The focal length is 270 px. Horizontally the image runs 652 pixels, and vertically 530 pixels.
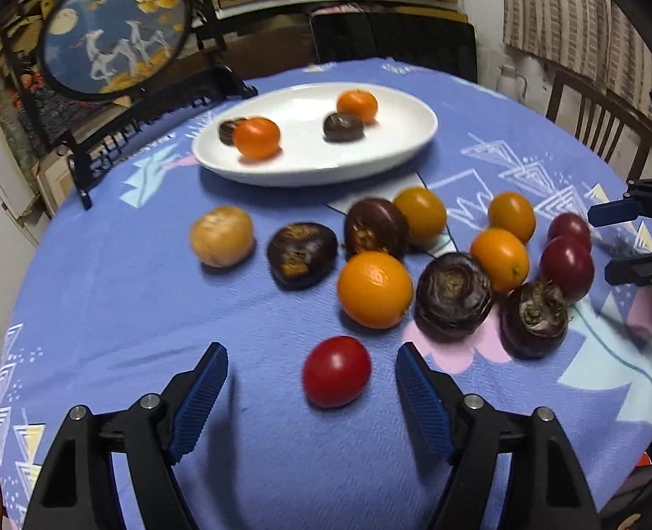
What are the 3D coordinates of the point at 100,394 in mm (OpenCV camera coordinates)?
(-144, 82, 115)

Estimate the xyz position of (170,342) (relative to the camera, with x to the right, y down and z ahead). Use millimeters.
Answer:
(-93, 46, 140)

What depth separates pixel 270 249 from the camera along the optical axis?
0.15 m

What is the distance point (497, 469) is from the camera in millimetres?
78

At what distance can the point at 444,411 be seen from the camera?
0.223 ft

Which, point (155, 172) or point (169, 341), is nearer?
point (169, 341)

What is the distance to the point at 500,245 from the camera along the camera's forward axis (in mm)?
121

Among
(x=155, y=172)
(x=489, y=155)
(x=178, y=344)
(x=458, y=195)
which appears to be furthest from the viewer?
(x=155, y=172)

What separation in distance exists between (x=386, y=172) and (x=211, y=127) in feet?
0.69

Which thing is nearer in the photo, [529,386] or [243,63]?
[529,386]

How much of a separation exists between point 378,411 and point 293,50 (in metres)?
1.35

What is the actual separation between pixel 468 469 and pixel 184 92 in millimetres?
613

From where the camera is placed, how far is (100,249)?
8.43 inches

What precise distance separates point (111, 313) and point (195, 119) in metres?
0.43

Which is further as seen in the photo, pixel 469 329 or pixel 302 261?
pixel 302 261

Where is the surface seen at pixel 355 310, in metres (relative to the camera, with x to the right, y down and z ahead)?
(0.013, 0.020, 0.119)

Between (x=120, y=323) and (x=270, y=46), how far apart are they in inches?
49.97

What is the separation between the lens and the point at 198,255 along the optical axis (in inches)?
6.15

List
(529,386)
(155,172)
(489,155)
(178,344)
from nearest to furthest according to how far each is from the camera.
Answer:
(529,386), (178,344), (489,155), (155,172)

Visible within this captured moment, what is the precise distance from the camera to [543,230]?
16.4cm

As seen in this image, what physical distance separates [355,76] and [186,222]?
1.595 feet

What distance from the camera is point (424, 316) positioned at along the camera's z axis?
12.4 centimetres

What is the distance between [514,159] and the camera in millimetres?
232
